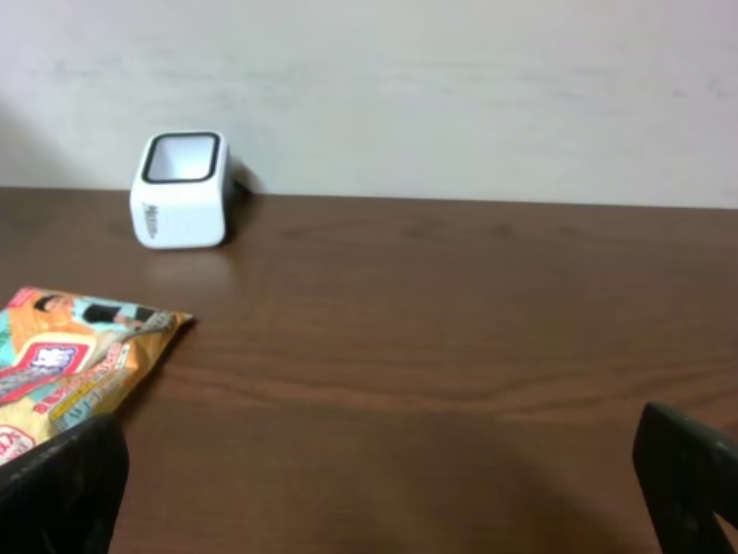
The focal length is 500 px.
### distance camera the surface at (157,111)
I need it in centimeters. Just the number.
57.4

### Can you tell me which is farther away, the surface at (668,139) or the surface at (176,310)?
surface at (668,139)

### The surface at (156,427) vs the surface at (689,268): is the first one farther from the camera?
no

